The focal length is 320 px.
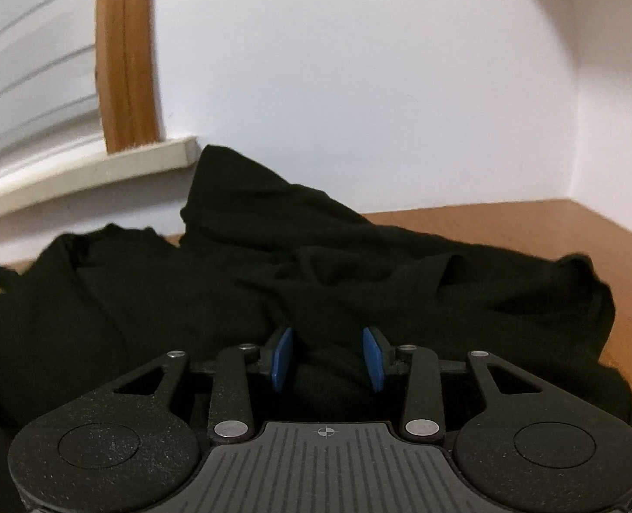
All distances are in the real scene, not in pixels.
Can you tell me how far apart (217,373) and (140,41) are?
44.8 centimetres

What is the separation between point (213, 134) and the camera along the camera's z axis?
15.88 inches

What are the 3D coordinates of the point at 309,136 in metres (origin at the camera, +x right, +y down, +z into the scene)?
(-0.010, -0.179, 0.462)

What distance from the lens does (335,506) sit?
0.122 ft

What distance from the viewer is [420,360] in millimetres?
84

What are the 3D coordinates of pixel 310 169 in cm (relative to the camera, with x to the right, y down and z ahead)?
(-0.9, -13.3, 48.1)

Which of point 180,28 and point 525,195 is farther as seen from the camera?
point 525,195

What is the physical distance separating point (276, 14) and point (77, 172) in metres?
0.35

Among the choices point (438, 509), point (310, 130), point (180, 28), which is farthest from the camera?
point (310, 130)

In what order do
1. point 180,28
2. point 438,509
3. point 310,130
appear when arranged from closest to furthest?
point 438,509
point 180,28
point 310,130

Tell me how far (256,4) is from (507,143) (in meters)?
0.47

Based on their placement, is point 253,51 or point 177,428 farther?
point 253,51

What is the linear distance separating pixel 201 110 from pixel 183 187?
110mm

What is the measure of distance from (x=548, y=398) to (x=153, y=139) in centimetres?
46.2

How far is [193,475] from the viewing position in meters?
0.04

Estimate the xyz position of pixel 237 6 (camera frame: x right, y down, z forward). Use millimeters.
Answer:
(-114, -354, 345)

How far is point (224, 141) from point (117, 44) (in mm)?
218

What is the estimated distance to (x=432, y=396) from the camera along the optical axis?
0.07 meters

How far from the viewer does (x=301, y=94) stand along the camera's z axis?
1.423ft

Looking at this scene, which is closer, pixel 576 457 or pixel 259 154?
pixel 576 457

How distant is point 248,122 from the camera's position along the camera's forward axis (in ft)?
1.38

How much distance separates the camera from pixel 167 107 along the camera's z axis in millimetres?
361

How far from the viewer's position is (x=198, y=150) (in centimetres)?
40.4
